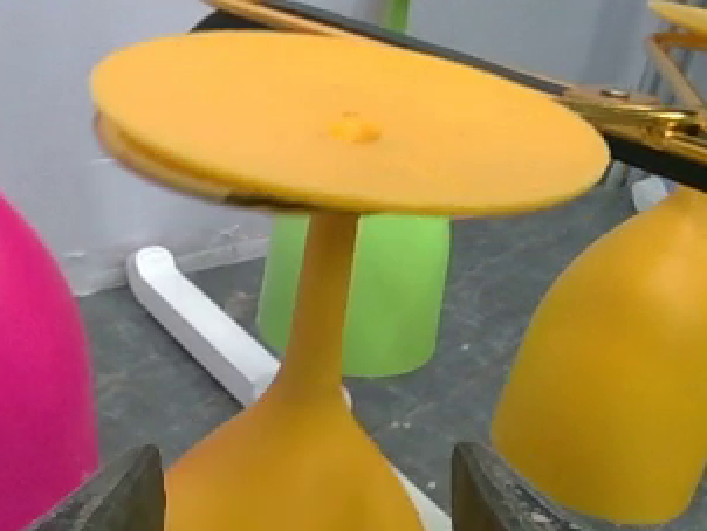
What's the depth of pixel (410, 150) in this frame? 12.4cm
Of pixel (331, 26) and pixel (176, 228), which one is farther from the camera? pixel (176, 228)
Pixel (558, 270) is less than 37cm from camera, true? no
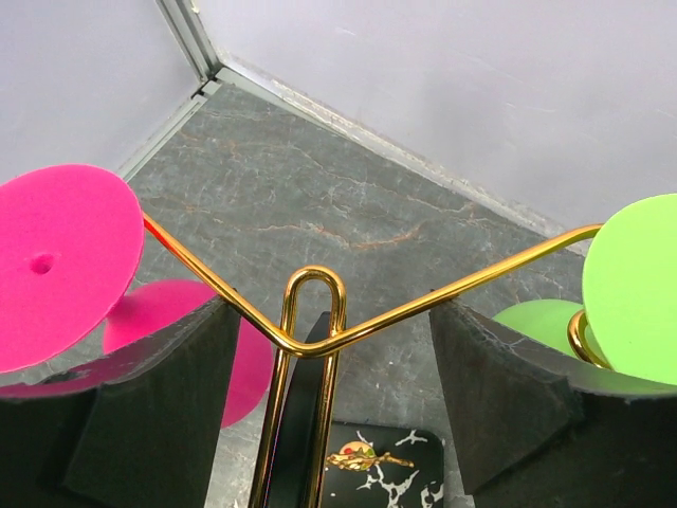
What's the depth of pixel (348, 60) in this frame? 40.9cm
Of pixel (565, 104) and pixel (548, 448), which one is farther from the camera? pixel (565, 104)
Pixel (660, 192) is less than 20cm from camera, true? no
